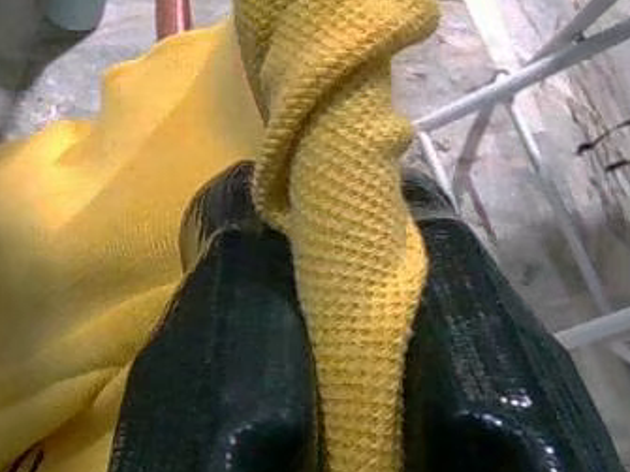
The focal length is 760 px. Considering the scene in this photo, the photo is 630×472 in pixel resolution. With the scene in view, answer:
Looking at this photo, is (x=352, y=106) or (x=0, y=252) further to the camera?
(x=0, y=252)

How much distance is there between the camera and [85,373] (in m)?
0.115

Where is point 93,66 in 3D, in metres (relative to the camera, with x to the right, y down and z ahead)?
(-0.287, -0.219, 0.963)

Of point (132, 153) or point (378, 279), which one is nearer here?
point (378, 279)

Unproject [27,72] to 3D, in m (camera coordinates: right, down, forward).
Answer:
(-0.355, -0.201, 0.913)

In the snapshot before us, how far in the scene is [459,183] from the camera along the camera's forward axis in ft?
4.125

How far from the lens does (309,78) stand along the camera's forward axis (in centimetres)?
6.5

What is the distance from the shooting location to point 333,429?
61 mm

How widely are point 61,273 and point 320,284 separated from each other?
0.248 ft

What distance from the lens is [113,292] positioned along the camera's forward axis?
0.118 metres

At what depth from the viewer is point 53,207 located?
0.128 meters

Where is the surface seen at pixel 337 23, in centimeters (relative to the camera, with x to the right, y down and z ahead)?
(0.2, -1.9, 6.7)

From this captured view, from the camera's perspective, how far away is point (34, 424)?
118 mm

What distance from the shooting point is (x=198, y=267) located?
0.068m

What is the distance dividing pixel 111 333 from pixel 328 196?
0.204 ft

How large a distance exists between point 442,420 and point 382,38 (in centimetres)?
3.2

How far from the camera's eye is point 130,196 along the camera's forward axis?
122 mm
